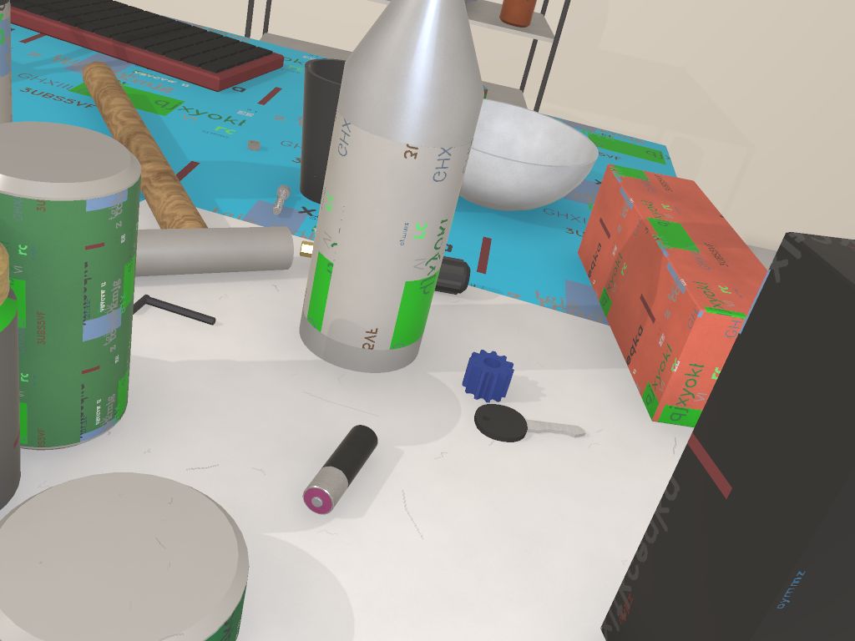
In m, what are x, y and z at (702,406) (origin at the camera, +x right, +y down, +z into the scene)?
(0.152, 0.048, 0.485)

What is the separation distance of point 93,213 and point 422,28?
0.166 m

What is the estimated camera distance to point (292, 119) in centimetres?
78.7

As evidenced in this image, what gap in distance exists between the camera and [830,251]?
0.254m

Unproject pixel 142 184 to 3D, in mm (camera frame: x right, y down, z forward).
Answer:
(-185, -88, 569)

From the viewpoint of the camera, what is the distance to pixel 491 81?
9.464ft

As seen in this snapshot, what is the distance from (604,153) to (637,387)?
0.452 m

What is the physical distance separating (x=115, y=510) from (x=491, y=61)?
2725mm

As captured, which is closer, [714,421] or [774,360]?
[774,360]

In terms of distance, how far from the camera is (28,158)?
12.60 inches

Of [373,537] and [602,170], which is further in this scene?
[602,170]

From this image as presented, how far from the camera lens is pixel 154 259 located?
1.605 feet

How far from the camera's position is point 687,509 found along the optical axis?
299mm

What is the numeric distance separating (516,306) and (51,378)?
307 millimetres

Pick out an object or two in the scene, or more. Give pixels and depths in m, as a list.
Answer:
- battery [340, 470]: 0.376 m
- hex key [173, 309]: 0.475 m

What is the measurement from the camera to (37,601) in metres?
0.264

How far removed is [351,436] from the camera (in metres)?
0.398

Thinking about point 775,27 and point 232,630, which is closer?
point 232,630
